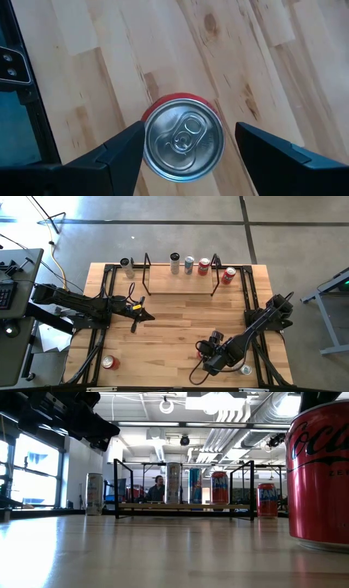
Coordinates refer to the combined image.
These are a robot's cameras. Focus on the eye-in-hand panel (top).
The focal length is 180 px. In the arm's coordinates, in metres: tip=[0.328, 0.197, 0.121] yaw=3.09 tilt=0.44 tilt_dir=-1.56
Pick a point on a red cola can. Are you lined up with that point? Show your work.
Red cola can: pixel (183, 138)
Where the gripper would land: (194, 127)
Offset right in the image: about -0.007 m
Offset up in the image: about -0.006 m
Image right, in the arm's axes = (cos(yaw), sin(yaw)) = (cos(3.09), sin(3.09)) = (-0.999, 0.052)
Image up, in the arm's axes = (-sin(yaw), cos(yaw)) = (-0.052, -0.999)
Move = offset right * image right + offset up * image up = -0.007 * (-0.999, 0.052) + (-0.006) * (-0.052, -0.999) = (0.007, 0.006) m
Target = tip + move = (0.328, 0.197) + (0.007, 0.006) = (0.335, 0.203) m
Distance to move = sqrt(0.007^2 + 0.006^2) = 0.009 m
Lined up (within 0.02 m)? 0.009 < 0.02, so yes
